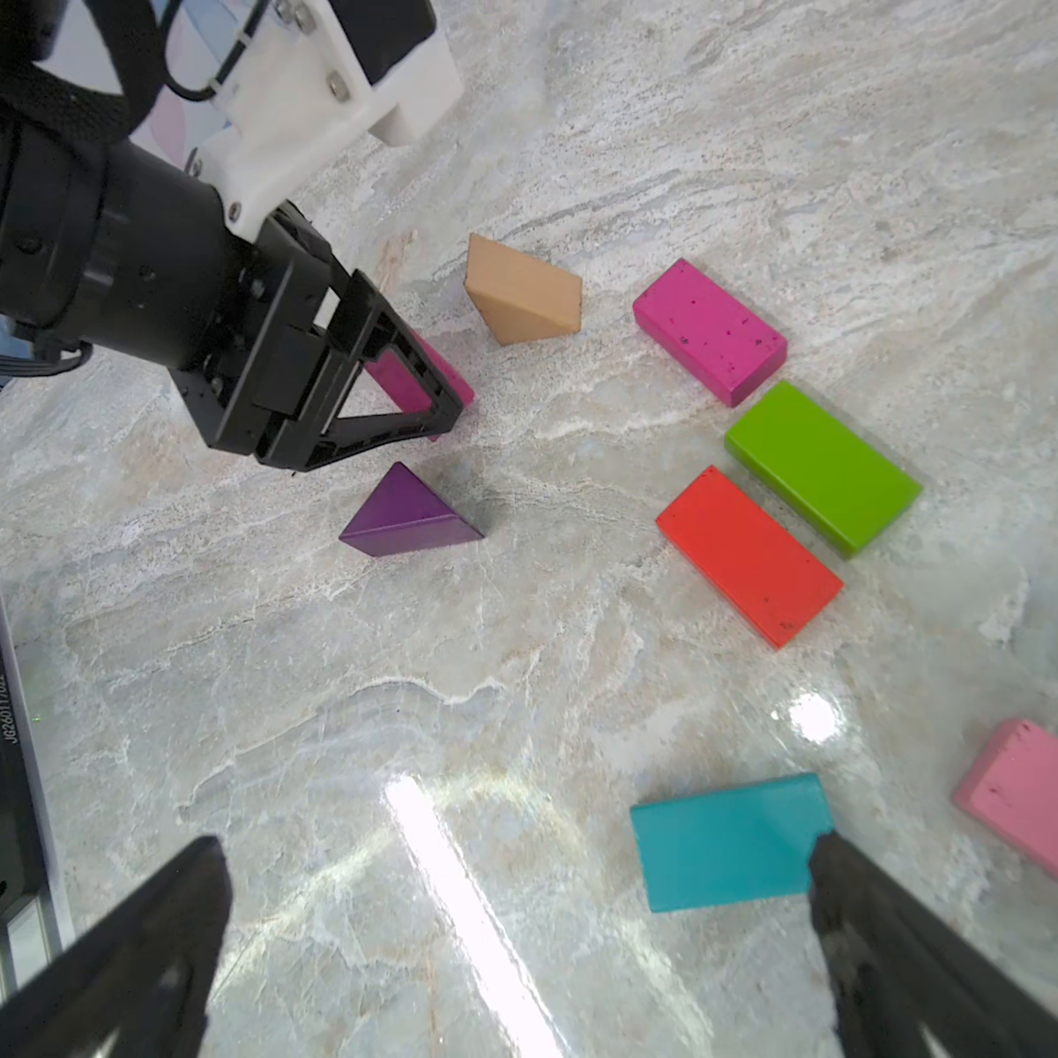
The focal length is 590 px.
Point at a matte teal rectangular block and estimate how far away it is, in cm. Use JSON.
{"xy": [726, 846], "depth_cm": 18.7}
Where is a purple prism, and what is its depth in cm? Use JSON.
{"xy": [403, 519], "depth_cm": 24.6}
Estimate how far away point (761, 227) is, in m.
0.262
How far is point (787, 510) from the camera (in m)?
0.223
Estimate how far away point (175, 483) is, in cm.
34.3
